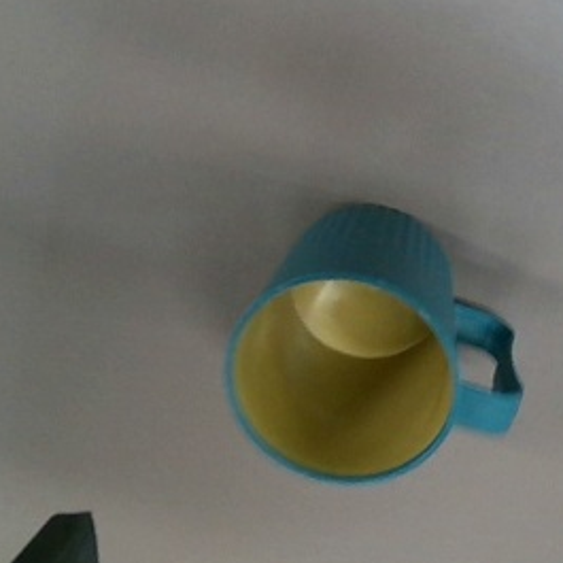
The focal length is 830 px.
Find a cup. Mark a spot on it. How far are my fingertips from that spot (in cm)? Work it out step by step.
Where the fingertips would meet: at (340, 523), depth ≈ 16.4 cm
Cup: at (349, 391), depth ≈ 35.3 cm
Forward = object depth − fingertip depth = 35.3 − 16.4 = 18.9 cm
Right of the fingertips ≈ -0.8 cm
Down from the fingertips ≈ 1.2 cm
Straight-line distance = √(forward² + right² + down²) = √(18.9² + (-0.8)² + 1.2²) = 19.0 cm
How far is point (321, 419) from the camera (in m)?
0.33
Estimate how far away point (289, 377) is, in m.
0.34
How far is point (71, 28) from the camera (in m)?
0.35
